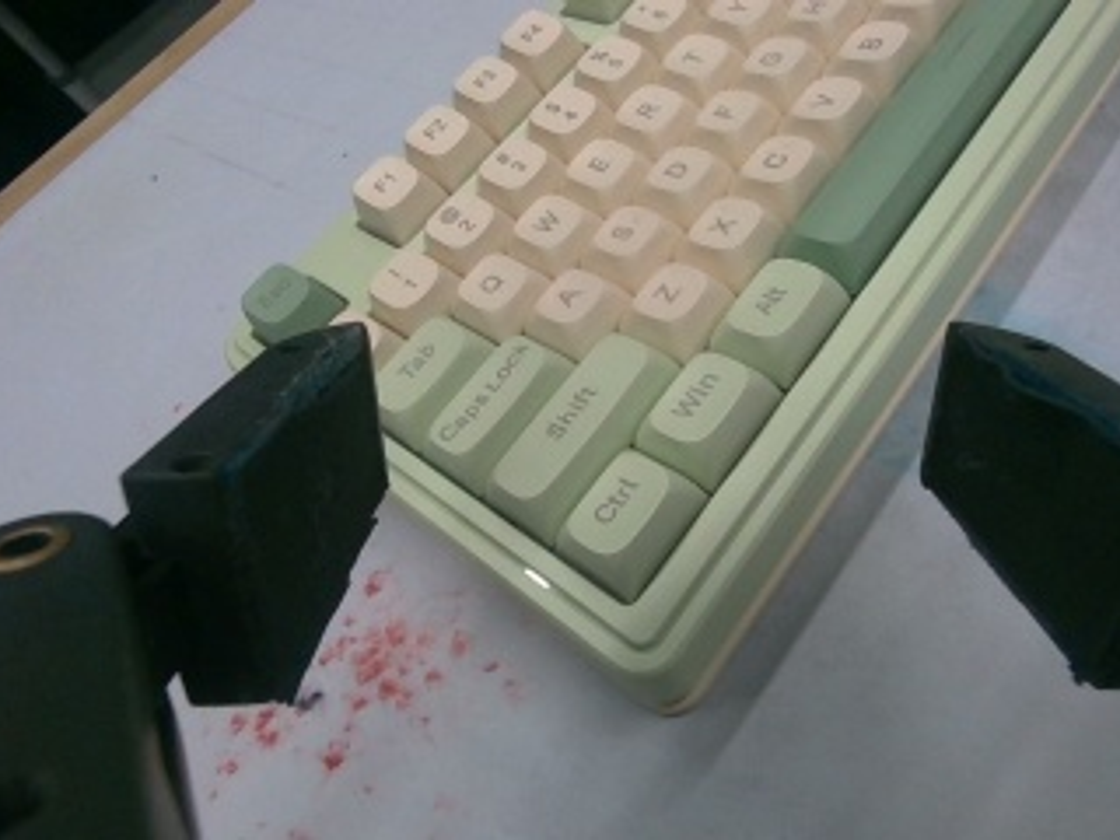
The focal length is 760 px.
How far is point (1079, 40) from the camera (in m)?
0.158
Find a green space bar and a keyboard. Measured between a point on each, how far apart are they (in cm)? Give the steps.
Green space bar: at (859, 211), depth ≈ 14.3 cm
Keyboard: at (656, 257), depth ≈ 15.6 cm
Difference in the image plane ≈ 3.8 cm
Depth difference = 15.6 − 14.3 = 1.3 cm
Distance = √(difference in the image plane² + depth difference²) = √(3.8² + 1.3²) = 4.0 cm
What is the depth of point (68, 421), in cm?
24.4
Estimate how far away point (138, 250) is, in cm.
28.9
